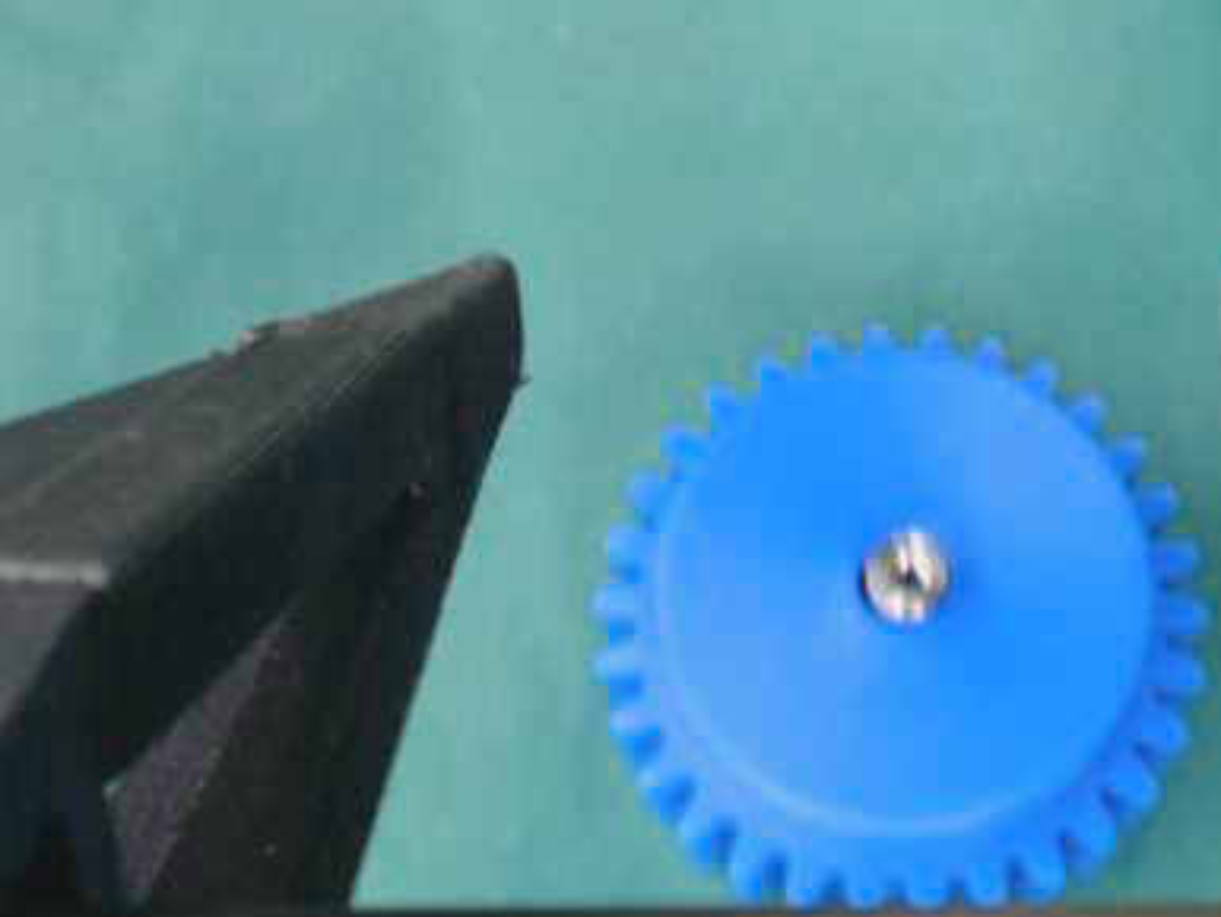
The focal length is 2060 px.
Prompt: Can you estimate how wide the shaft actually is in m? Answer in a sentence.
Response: From the image, the width of the shaft is estimated at 0.013 metres.

